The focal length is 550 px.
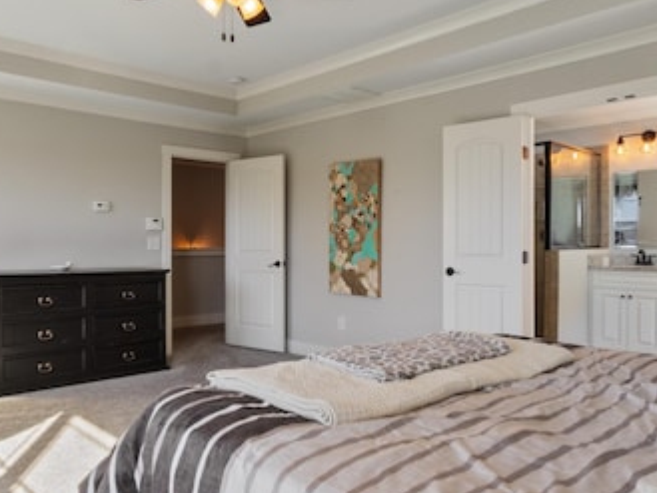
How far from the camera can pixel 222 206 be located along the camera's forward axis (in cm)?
759

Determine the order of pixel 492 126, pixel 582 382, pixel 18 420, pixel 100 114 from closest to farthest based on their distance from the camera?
1. pixel 582 382
2. pixel 18 420
3. pixel 492 126
4. pixel 100 114

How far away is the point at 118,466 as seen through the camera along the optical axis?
4.77ft

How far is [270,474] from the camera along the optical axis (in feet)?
3.51

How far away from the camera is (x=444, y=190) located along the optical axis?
14.0 ft

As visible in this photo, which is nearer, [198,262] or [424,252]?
[424,252]

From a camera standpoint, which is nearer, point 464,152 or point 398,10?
point 398,10

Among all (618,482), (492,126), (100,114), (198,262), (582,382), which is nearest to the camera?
(618,482)

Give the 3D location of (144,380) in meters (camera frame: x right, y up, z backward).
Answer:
(-1.46, -1.05, -4.26)

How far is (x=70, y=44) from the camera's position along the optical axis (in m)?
3.92

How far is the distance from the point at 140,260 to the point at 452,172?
292cm

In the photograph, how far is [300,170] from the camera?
17.8ft

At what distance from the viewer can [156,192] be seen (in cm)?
518

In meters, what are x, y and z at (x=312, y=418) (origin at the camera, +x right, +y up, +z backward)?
(-0.04, -0.41, -1.33)

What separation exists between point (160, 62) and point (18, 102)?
1.20 meters

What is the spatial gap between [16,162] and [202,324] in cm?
343

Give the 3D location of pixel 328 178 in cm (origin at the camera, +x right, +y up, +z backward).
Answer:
(-2, 64, -518)

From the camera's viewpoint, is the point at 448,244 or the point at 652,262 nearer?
the point at 448,244

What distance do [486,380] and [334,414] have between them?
2.04 ft

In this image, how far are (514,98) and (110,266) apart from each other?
11.8 ft

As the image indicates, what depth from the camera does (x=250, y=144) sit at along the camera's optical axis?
5.93 metres

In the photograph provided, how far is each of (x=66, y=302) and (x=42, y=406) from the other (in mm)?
843

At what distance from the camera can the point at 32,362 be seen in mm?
3872
